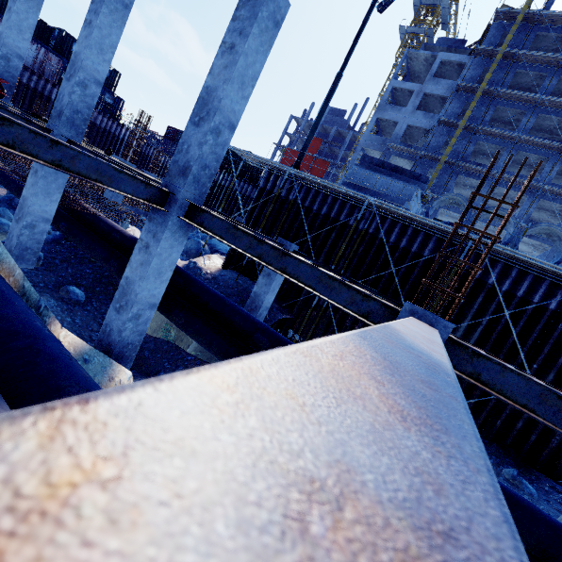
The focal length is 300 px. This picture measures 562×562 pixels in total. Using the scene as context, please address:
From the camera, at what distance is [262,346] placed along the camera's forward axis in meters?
7.32

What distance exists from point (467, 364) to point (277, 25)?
6.63 metres

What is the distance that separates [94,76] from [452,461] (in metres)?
10.8

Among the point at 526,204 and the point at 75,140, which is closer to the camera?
the point at 75,140

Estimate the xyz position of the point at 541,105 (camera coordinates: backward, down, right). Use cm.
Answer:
(-3020, -1778, 2639)

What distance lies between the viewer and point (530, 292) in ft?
35.4

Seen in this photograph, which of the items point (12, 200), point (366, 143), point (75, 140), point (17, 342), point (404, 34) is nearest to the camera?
point (17, 342)

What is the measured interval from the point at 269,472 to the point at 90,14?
1121 cm

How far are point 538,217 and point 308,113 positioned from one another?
5243 cm

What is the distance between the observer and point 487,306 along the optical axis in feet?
37.1

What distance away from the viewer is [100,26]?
25.1 ft

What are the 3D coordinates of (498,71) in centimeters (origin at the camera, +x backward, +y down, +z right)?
(-3254, -2279, 2364)

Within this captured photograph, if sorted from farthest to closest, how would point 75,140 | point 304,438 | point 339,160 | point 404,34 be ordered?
point 339,160, point 404,34, point 75,140, point 304,438

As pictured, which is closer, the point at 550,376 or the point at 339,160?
the point at 550,376

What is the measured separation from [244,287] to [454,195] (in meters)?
9.97

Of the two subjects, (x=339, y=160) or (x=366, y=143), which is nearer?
(x=366, y=143)

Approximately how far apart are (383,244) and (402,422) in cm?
1370

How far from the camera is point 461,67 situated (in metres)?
35.7

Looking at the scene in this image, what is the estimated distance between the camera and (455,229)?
3694 millimetres

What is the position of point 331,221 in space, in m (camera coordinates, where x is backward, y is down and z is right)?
(-14.35, -2.85, 2.41)

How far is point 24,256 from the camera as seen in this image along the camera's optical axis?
862 centimetres

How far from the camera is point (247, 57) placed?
552 centimetres

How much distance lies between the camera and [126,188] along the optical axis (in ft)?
16.9
